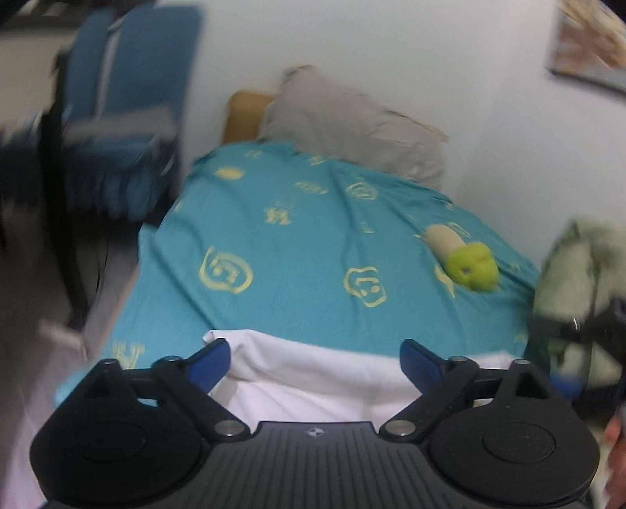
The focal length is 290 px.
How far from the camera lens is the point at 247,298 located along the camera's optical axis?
0.350 m

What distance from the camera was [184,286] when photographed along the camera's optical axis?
1.053ft

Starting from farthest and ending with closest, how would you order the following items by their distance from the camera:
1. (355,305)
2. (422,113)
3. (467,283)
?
(422,113) → (467,283) → (355,305)

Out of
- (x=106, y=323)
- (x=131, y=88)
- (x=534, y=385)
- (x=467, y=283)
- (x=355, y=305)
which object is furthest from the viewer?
(x=131, y=88)

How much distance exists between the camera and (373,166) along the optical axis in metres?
0.962

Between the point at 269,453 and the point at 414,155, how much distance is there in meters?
1.095

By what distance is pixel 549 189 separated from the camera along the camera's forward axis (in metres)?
0.828

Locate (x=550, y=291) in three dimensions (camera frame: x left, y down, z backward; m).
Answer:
(-0.406, 0.036, -0.397)

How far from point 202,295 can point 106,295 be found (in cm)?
70.1

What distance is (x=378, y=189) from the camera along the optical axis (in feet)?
2.834

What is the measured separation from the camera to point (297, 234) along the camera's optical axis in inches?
20.21

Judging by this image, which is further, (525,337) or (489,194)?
(489,194)

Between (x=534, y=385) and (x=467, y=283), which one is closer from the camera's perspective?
(x=534, y=385)

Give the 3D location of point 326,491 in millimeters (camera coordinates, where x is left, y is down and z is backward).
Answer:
(-1, 40, -42)

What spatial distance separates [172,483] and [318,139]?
1.010 metres

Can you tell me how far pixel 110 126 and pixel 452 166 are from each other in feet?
4.806

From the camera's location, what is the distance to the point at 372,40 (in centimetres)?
89.7

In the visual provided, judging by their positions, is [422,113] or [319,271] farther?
[422,113]

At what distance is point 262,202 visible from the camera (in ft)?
1.926

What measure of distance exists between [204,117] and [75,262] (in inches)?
30.30

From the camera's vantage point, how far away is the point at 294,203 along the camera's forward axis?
627 mm

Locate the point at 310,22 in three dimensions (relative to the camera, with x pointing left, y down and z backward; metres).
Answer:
(0.036, -0.964, -0.837)

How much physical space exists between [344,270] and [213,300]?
217 millimetres
